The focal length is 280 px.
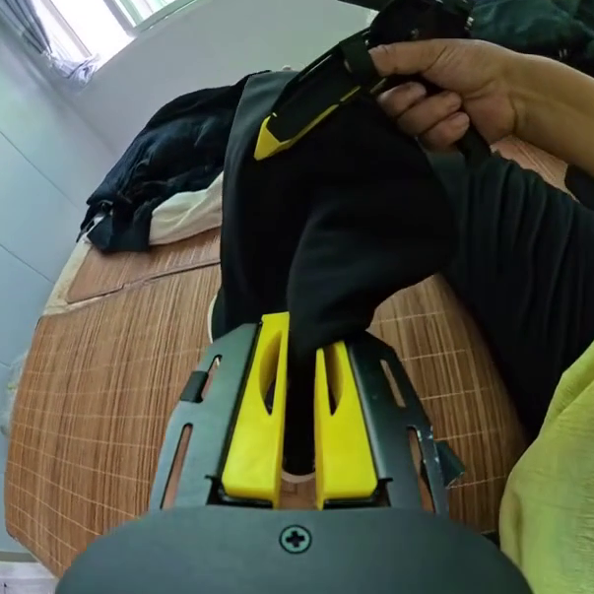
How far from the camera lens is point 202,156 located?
2.667ft

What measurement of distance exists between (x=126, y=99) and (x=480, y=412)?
8.672ft

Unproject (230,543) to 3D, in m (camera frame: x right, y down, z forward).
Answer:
(-0.013, 0.048, 0.040)

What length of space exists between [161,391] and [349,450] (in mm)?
524

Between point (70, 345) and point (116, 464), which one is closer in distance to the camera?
point (116, 464)

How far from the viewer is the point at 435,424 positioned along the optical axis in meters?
0.325

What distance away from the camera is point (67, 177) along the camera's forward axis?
152.0cm

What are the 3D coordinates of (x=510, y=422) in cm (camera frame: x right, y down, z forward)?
(29.7, 16.5, 29.0)

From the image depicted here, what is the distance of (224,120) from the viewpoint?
78.6 centimetres

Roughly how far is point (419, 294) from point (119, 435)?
64.0 cm

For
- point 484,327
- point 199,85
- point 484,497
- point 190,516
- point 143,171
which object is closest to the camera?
point 190,516

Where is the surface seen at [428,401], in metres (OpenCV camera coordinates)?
(0.183, 0.141, 0.343)

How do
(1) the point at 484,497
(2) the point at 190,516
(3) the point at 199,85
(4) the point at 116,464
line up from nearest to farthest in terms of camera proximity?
1. (2) the point at 190,516
2. (1) the point at 484,497
3. (4) the point at 116,464
4. (3) the point at 199,85

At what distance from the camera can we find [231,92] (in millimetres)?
784

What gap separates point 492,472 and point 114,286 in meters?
0.974

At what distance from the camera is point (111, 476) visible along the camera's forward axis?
41.8 centimetres

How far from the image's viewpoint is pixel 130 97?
1595 mm

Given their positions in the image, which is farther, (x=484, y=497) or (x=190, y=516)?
(x=484, y=497)

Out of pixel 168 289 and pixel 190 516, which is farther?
pixel 168 289

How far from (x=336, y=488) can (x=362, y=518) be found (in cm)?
1.3

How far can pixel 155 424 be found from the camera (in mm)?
453

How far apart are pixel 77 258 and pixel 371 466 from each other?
1293 millimetres

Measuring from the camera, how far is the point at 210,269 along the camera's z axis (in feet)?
2.009
